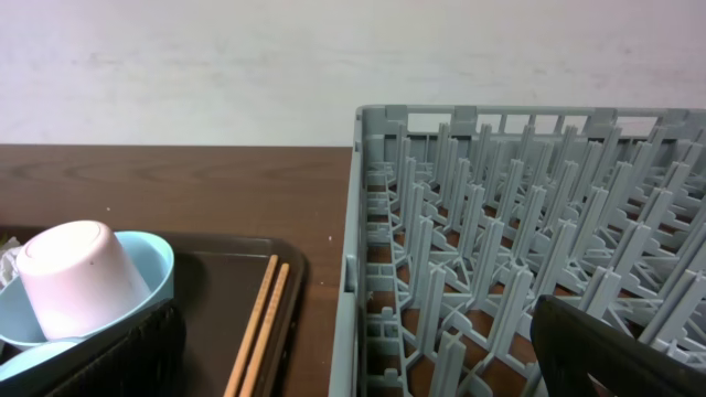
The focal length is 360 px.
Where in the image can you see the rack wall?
(364, 254)

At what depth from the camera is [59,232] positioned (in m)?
0.26

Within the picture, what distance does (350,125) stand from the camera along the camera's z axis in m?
0.59

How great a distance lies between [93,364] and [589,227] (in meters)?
0.37

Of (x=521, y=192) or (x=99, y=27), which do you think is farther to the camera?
(x=99, y=27)

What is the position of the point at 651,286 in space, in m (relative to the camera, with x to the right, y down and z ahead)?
(0.265, 0.078, 0.312)

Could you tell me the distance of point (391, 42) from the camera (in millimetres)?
526

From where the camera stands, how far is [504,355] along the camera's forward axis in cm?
25.2

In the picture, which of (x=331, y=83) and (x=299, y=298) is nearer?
(x=299, y=298)

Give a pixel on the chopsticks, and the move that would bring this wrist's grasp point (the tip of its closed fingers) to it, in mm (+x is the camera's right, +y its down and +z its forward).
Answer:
[265,333], offset (-66, 73, 187)

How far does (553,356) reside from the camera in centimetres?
8.6

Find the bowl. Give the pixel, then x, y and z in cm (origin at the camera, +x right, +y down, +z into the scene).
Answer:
(154,265), at (-17.1, 6.0, 31.2)

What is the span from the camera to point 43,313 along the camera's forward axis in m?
0.24

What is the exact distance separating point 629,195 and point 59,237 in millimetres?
576

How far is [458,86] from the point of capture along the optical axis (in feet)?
1.81

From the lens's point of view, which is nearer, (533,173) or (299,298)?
(299,298)

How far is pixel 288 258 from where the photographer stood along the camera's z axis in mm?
361

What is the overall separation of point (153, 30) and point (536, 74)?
58.0 cm

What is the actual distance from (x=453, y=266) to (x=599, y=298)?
0.11 m

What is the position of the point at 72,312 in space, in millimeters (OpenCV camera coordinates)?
(-185, 77, 236)
